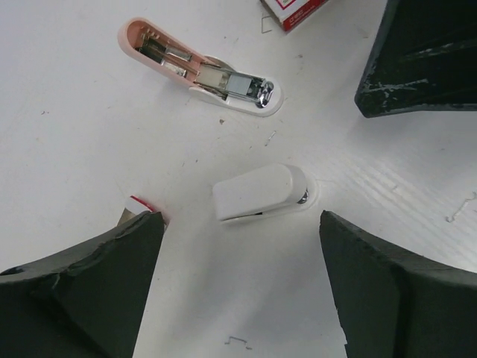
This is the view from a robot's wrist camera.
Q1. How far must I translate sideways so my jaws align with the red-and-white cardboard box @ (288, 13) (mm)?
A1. Maybe 32 millimetres right.

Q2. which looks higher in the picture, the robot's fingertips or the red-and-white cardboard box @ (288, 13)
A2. The red-and-white cardboard box @ (288, 13) is higher in the picture.

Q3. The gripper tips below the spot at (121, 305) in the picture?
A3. No.

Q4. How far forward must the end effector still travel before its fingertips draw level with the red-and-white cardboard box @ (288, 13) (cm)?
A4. Something like 13.3 centimetres.

